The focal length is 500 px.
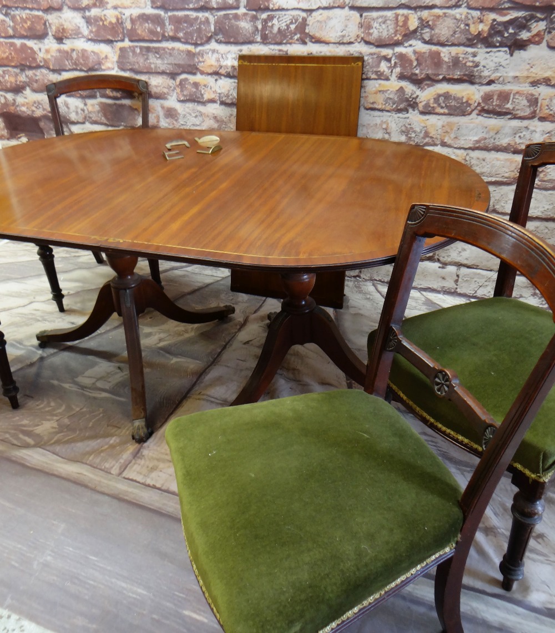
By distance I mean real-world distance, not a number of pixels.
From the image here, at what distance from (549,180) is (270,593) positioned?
1860 mm

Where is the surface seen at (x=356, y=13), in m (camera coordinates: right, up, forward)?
(0.30, 1.14, 1.86)

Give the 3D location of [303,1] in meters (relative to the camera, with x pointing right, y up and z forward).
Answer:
(0.10, 1.20, 1.89)

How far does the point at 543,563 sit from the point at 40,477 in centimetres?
133

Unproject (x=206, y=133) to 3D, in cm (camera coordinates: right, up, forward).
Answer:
(-26, 67, 182)

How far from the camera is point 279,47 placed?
200 cm

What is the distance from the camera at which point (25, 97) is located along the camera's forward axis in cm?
250

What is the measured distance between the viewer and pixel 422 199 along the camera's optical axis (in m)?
1.20

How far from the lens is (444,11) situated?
1.77 m

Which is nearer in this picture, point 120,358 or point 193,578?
point 193,578

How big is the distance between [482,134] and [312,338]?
1053 mm

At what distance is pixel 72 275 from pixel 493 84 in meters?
2.05

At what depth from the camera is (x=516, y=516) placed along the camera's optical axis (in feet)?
3.35

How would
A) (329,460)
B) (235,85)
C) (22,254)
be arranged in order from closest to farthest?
(329,460), (235,85), (22,254)

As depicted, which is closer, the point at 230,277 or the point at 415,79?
the point at 415,79

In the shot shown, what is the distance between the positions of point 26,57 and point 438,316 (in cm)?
235

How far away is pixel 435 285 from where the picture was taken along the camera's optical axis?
7.36 ft

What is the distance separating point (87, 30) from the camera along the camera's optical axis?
223 centimetres

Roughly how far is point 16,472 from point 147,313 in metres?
0.93

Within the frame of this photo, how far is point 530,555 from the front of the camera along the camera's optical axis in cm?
120

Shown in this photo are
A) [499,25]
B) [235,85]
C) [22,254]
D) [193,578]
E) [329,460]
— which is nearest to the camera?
[329,460]

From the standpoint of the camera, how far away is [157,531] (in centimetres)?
125

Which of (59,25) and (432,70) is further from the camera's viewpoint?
(59,25)
